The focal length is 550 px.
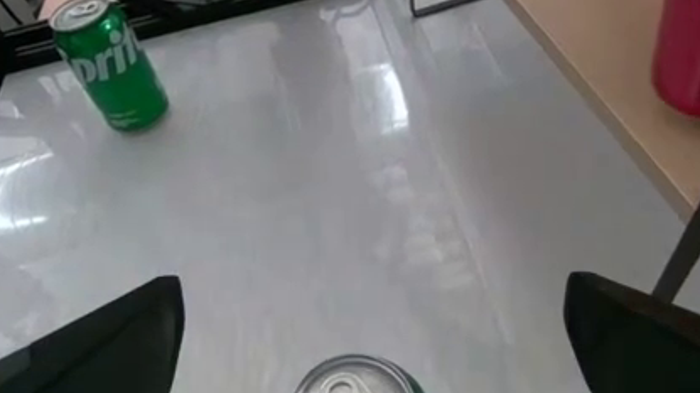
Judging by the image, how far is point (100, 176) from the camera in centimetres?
51.9

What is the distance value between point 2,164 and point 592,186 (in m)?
0.56

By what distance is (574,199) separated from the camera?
1.381ft

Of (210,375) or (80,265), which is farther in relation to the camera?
(80,265)

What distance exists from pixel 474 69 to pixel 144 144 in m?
0.33

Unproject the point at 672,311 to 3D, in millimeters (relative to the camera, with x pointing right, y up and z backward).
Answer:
(51, -18, -87)

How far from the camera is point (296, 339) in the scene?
1.245 ft

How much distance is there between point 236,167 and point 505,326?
27.0 cm

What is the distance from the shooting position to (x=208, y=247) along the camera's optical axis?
44.4 centimetres

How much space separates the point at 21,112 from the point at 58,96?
0.04 m

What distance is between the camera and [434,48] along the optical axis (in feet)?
1.85

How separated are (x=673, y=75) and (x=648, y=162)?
0.04 meters

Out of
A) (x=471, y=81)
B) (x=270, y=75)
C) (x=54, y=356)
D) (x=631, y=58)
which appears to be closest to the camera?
(x=54, y=356)

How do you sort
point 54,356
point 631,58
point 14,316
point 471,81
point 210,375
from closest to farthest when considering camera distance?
point 54,356 → point 631,58 → point 210,375 → point 14,316 → point 471,81

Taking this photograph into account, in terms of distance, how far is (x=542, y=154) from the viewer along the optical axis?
1.488 feet

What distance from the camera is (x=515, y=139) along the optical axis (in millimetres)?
469

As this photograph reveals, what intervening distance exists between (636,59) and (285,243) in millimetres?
268

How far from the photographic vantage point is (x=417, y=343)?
1.199 ft

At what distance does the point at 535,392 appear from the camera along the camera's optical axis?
0.34 meters

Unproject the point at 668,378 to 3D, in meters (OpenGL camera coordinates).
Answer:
(0.047, -0.027, -0.081)

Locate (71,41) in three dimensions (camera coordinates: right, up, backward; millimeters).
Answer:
(-240, 133, -462)

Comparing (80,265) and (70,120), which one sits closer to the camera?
(80,265)

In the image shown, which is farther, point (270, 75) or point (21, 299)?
point (270, 75)
